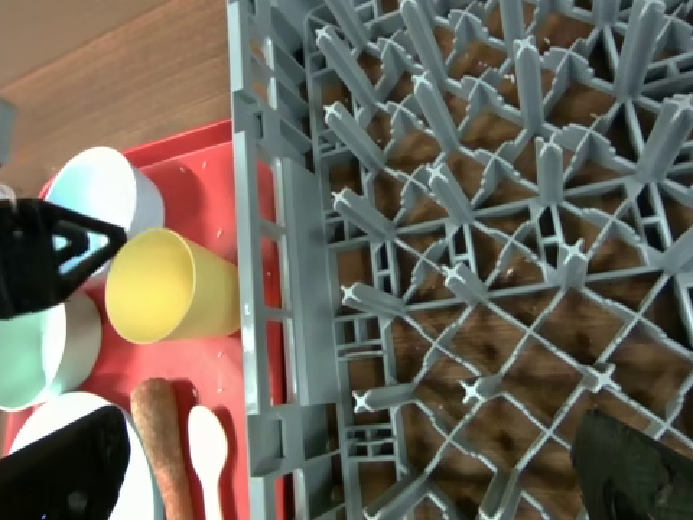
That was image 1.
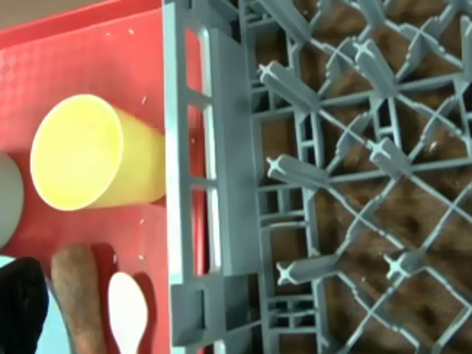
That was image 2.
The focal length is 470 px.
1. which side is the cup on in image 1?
left
